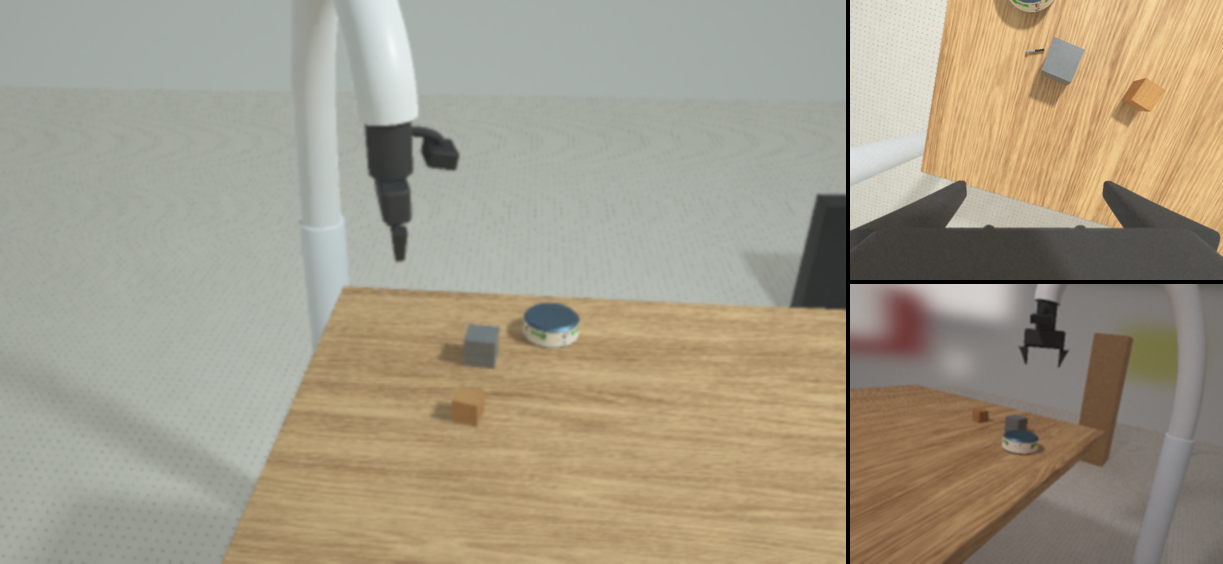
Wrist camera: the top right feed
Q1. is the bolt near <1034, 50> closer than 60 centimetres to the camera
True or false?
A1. True.

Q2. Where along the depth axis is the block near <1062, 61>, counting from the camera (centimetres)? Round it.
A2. About 24 centimetres.

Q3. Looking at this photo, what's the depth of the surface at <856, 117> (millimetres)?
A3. About 1250 millimetres.

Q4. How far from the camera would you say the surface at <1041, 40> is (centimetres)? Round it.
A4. About 27 centimetres.

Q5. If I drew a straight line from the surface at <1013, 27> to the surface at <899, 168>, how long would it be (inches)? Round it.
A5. About 59 inches.

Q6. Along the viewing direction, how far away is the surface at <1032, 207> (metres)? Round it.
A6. About 1.34 metres.

